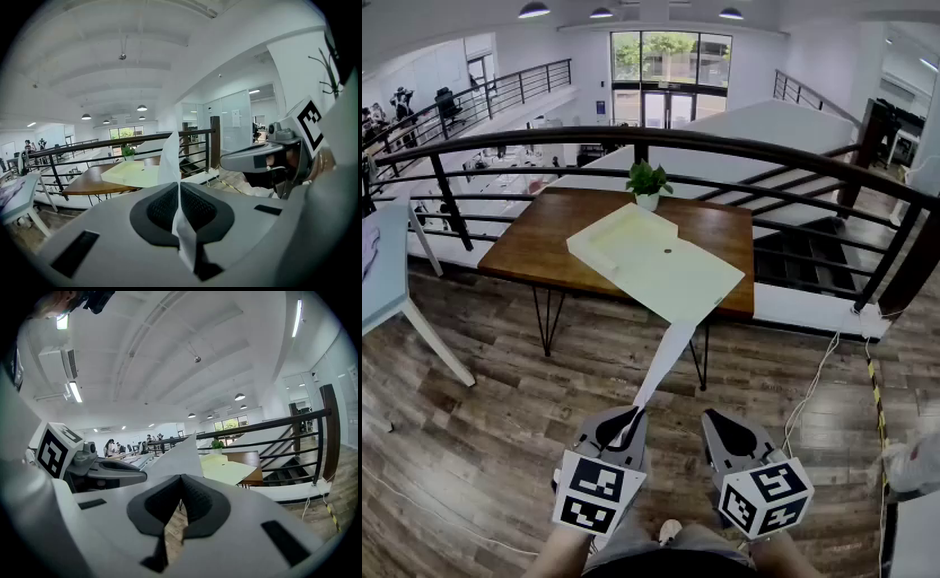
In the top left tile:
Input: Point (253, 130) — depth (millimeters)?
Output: Looks like 2491 millimeters.
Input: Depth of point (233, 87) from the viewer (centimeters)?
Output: Maybe 255.6 centimeters.
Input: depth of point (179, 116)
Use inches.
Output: Close to 153.7 inches.
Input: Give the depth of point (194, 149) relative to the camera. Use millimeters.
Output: It's roughly 3785 millimeters from the lens.
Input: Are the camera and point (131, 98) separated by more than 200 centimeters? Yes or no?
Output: yes
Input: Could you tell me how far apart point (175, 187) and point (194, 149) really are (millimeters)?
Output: My estimate is 3774 millimeters.
